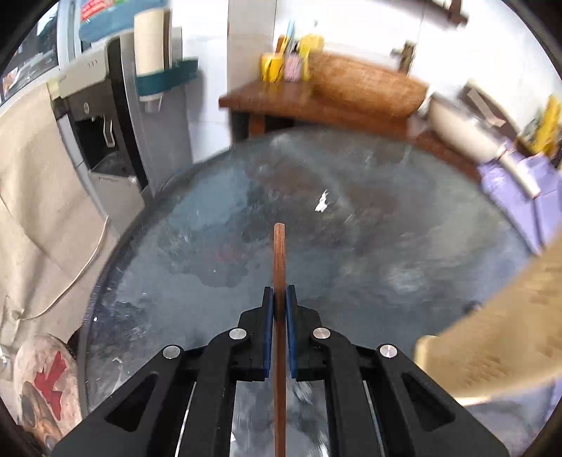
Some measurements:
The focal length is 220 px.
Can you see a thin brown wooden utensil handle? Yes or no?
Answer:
Yes.
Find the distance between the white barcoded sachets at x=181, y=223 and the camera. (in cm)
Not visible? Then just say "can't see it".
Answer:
can't see it
